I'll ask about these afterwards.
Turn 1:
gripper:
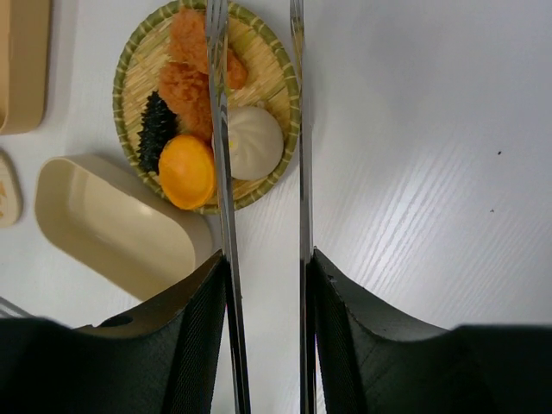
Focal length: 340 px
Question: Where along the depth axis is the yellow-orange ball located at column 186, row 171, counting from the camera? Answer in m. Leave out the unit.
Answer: 0.288

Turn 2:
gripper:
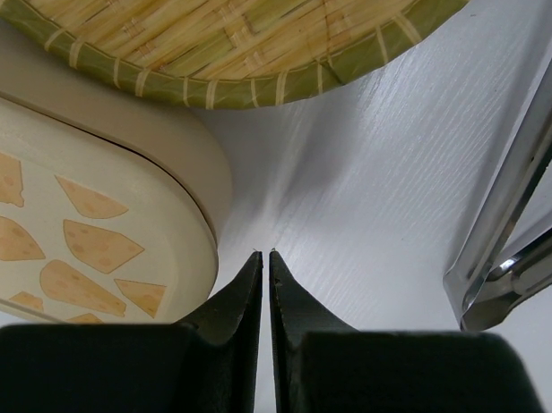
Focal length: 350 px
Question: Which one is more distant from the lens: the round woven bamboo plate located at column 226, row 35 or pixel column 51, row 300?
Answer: pixel column 51, row 300

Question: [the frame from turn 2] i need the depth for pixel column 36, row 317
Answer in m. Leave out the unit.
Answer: 0.137

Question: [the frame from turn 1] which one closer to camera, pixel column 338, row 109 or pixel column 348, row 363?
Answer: pixel column 348, row 363

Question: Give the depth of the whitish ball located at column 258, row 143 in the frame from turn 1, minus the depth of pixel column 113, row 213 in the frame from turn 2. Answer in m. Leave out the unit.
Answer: 0.155

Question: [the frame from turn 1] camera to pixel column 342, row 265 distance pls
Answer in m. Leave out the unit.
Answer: 0.309

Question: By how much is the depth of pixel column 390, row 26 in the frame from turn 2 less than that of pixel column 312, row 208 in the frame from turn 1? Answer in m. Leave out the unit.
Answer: 0.207

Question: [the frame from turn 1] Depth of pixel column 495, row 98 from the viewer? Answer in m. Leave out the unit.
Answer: 0.240

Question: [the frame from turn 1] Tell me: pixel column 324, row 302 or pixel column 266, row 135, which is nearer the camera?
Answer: pixel column 324, row 302

